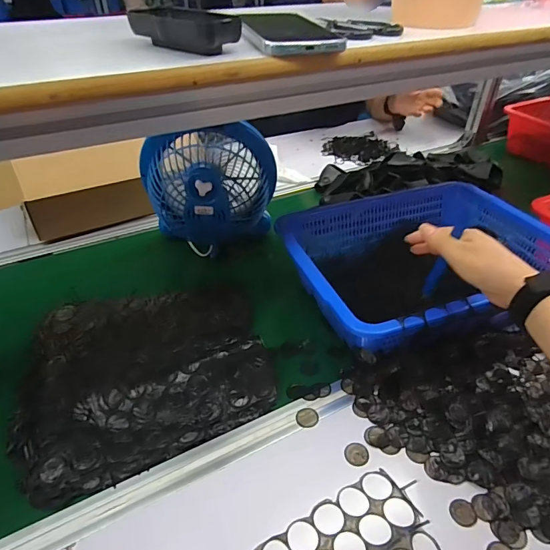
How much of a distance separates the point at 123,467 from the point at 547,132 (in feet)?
3.72

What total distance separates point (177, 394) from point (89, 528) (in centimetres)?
16.1

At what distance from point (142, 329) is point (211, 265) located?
178 millimetres

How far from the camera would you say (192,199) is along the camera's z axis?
2.190ft

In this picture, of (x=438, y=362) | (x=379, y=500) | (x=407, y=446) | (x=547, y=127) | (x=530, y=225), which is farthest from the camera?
(x=547, y=127)

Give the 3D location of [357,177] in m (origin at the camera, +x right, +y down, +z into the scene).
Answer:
(0.186, -0.216, 0.930)

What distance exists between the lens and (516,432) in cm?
46.5

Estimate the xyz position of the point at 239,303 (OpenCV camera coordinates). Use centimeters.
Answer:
(-5.8, 4.8, 68.2)

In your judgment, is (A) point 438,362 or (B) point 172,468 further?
(A) point 438,362

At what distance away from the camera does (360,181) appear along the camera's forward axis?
3.007 ft

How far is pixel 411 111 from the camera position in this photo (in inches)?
45.53

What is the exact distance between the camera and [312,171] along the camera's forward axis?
1055mm

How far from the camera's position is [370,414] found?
50.2 cm

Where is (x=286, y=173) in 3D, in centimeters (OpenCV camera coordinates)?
(2.9, -24.8, 102.5)

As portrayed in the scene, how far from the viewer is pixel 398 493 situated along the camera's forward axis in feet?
1.41

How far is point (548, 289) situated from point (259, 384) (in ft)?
1.12

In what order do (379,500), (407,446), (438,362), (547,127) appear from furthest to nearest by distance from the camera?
(547,127) > (438,362) > (407,446) > (379,500)

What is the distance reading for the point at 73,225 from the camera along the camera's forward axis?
859mm

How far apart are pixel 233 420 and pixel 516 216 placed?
0.55 metres

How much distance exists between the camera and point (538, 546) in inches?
15.14

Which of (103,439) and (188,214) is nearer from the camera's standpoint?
(103,439)

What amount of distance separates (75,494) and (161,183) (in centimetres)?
46.4

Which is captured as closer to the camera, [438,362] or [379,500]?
[379,500]
